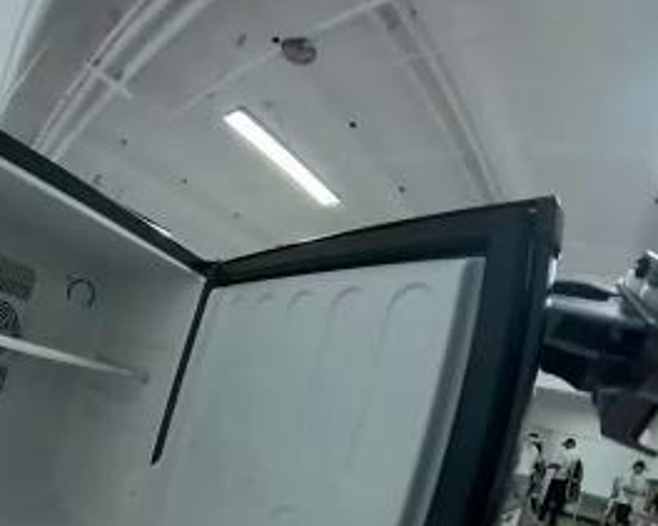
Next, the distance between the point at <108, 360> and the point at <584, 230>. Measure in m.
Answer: 4.55 m
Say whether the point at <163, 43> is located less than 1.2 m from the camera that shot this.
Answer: no
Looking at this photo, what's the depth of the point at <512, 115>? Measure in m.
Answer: 2.91 m
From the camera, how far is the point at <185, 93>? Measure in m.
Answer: 3.84 m
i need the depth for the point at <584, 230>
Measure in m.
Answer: 3.81 m
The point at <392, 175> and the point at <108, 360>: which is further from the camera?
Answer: the point at <392, 175>
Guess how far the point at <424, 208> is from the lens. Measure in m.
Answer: 4.73 m
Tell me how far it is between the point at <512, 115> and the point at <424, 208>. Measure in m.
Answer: 1.91 m
